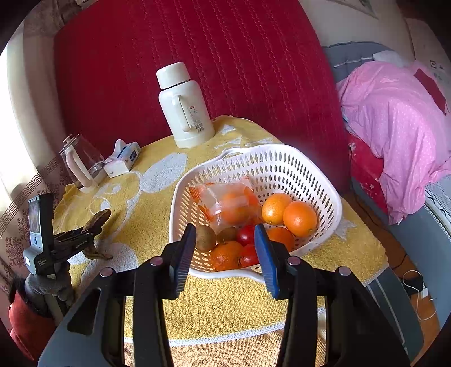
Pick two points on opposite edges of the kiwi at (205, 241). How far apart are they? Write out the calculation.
Actual size ≈ 2.8 cm
Edge pixels: (205, 252), (206, 225)
Apparent size = √((206 - 205)² + (252 - 225)²) = 27 px
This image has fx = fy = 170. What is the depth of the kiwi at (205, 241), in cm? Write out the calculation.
Depth = focal length × actual size / apparent size = 170 × 2.8 / 27 = 17.6 cm
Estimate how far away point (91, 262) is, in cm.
23.4
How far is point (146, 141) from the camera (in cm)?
86.8
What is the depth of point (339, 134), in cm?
88.7
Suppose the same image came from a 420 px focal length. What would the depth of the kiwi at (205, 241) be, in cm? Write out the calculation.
Depth = focal length × actual size / apparent size = 420 × 2.8 / 27 = 43.6 cm
